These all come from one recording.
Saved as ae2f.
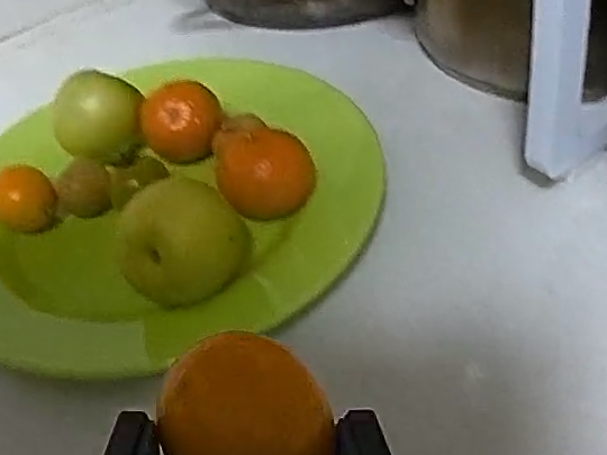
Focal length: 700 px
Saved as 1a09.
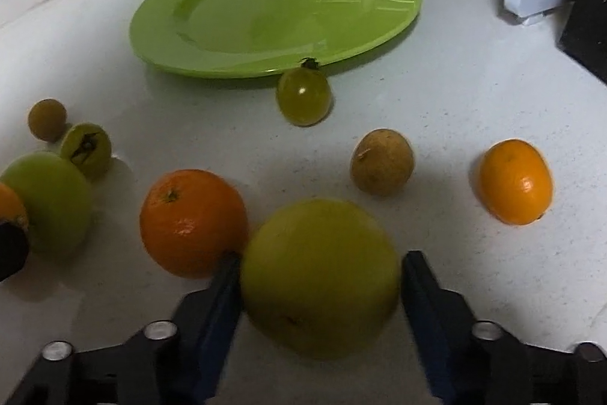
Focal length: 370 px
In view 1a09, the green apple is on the left.
